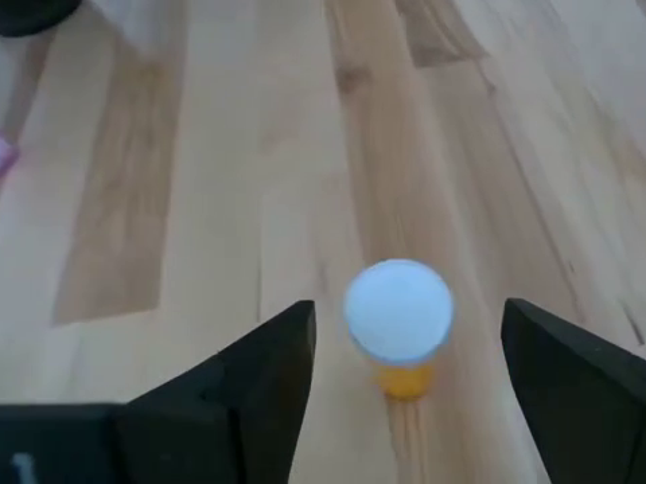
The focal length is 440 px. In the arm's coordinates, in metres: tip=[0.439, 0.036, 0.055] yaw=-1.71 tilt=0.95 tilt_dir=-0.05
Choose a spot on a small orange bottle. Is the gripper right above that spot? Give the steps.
Small orange bottle: at (399, 304)
Spot straight below the gripper: (414, 318)
Offset right in the picture ~ -0.003 m
Offset up in the picture ~ 0.002 m
Picture right, in the arm's axes = (cos(yaw), sin(yaw)) = (cos(-1.71), sin(-1.71)) = (-0.139, -0.990)
Picture up, in the arm's axes = (-sin(yaw), cos(yaw)) = (0.990, -0.139)
Move = offset right * picture right + offset up * picture up = -0.003 * (-0.139, -0.990) + 0.002 * (0.990, -0.139) = (0.002, 0.003) m
New position = tip + move = (0.439, 0.036) + (0.002, 0.003) = (0.441, 0.039) m
Distance to move = sqrt(0.002**2 + 0.003**2) = 0.004 m
Lined up (within 0.02 m)? 0.004 < 0.02, so yes
